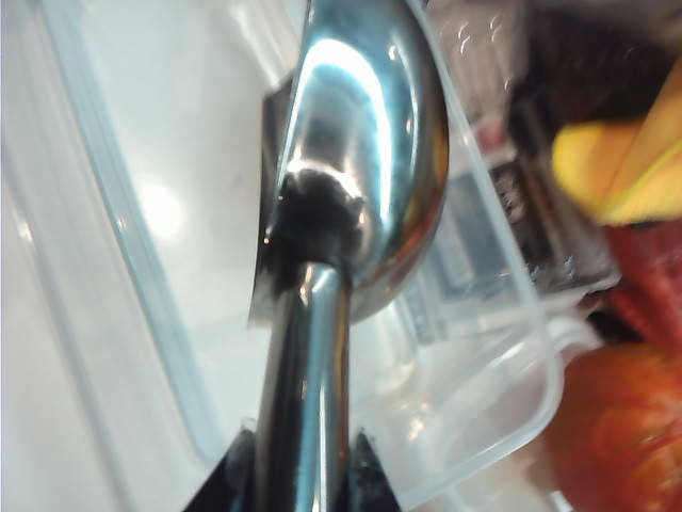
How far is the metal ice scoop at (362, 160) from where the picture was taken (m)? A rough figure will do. 0.11
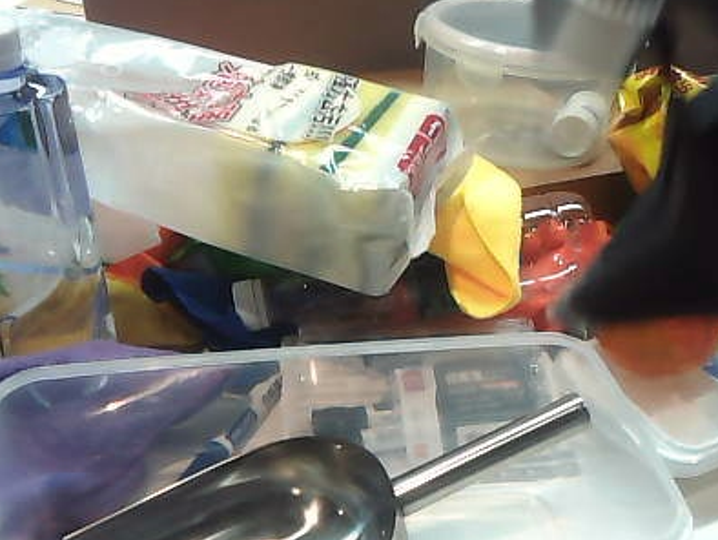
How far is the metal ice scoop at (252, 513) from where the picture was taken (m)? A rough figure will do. 0.39
